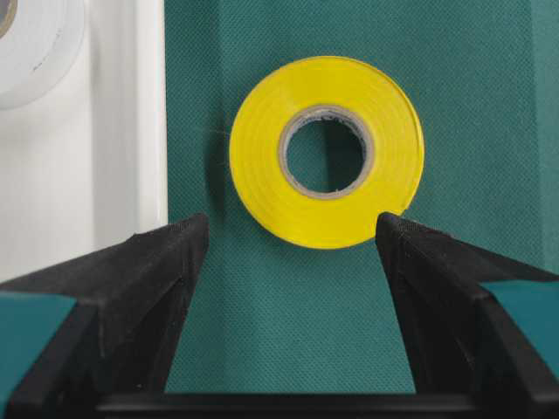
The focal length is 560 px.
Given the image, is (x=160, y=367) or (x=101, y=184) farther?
(x=101, y=184)

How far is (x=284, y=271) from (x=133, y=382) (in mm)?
111

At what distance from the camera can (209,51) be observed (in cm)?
23.2

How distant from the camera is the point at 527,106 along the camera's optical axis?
0.225 m

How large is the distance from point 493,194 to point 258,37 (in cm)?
11.5

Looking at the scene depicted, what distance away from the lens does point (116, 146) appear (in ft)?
0.753

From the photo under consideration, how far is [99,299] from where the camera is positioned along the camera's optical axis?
0.095 metres

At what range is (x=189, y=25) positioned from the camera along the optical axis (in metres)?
0.233

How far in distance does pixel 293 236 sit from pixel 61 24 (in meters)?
0.123

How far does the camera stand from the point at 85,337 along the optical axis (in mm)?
89

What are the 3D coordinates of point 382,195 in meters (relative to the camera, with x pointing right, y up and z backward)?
(0.041, 0.003, -0.207)

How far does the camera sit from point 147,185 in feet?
0.608

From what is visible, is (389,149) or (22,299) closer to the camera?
(22,299)

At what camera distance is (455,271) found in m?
0.110

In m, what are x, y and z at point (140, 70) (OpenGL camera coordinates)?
(-0.044, 0.046, -0.189)

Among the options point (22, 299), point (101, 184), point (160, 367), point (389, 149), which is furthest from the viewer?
point (101, 184)

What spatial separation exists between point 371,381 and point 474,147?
103 millimetres

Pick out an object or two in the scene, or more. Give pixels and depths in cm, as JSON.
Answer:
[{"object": "yellow tape", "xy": [327, 150], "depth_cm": 22.8}]
